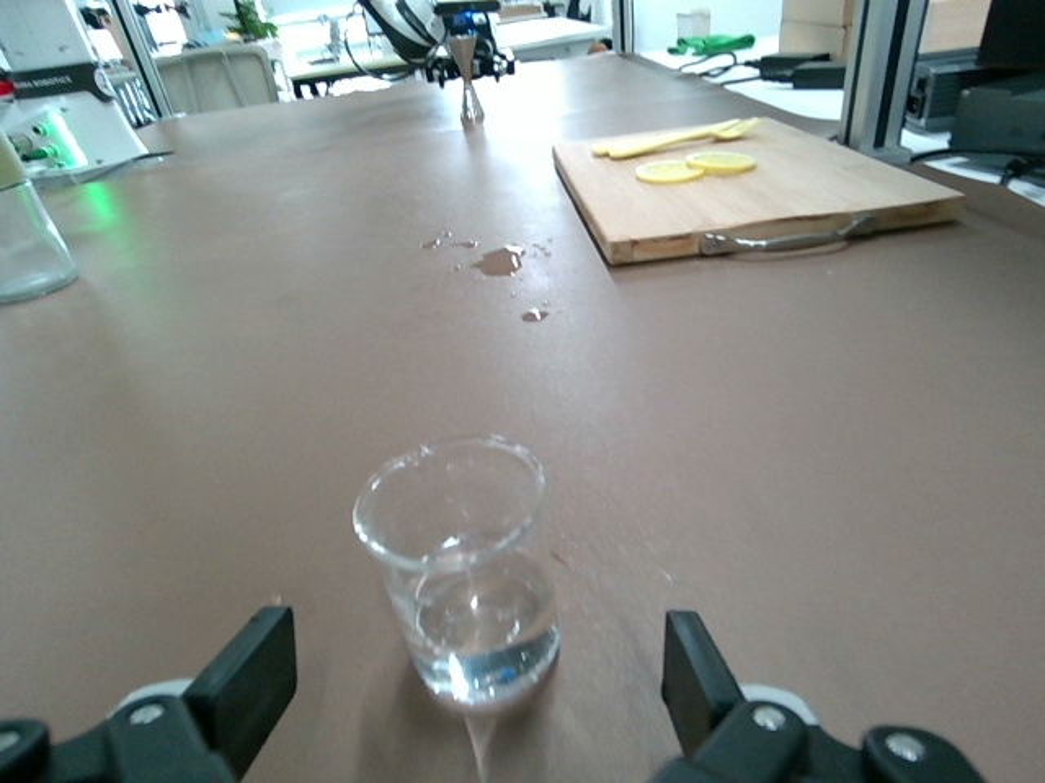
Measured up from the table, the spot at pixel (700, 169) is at two centimetres.
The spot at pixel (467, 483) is three centimetres above the table.
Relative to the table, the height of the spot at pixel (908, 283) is zero centimetres.
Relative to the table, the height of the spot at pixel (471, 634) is two centimetres.
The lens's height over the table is sixteen centimetres.
